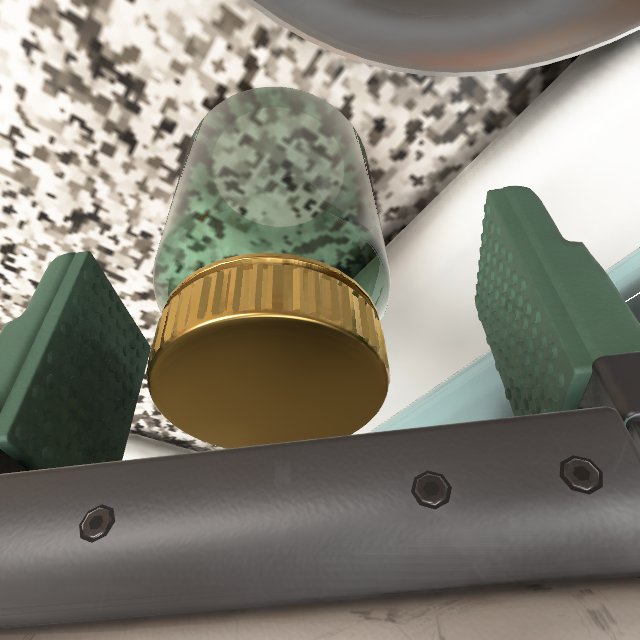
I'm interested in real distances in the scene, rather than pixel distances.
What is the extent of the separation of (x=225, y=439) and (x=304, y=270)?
52 mm

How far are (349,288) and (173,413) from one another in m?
0.052

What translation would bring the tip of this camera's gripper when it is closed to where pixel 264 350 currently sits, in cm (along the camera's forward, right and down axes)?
(-2.7, -0.5, 1.7)

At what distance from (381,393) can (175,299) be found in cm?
5.2

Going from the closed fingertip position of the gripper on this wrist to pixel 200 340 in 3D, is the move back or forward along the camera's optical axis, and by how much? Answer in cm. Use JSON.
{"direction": "back", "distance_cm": 3.0}

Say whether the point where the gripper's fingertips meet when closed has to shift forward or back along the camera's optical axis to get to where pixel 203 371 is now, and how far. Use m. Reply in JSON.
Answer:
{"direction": "back", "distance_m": 0.022}

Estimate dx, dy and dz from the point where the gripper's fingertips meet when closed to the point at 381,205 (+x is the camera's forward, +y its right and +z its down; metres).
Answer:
(0.066, 0.031, -0.035)

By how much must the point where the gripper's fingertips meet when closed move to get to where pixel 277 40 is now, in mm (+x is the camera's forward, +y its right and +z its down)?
(22, -7, -75)

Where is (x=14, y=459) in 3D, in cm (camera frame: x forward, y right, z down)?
(9.1, -5.6, 2.5)

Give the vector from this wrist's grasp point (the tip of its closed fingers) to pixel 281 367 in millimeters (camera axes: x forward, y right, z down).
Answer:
(-22, -2, 21)

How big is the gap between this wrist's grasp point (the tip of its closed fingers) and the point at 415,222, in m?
0.077

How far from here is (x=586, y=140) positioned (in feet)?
0.488

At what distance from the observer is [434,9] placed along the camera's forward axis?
0.134 meters

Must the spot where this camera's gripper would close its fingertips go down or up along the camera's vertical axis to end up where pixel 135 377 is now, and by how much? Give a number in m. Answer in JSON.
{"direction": "down", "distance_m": 0.026}

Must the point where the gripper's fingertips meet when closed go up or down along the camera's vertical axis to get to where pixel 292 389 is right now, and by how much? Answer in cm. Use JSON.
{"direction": "down", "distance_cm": 2.7}

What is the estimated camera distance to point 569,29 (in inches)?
4.96

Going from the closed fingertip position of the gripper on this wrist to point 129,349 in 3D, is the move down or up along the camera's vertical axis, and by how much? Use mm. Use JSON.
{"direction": "down", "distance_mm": 19}

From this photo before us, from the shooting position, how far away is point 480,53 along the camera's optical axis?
0.419 ft

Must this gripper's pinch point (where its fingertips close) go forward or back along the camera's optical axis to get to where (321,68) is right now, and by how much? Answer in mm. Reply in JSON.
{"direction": "forward", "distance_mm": 28}

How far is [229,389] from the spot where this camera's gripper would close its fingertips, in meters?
0.035
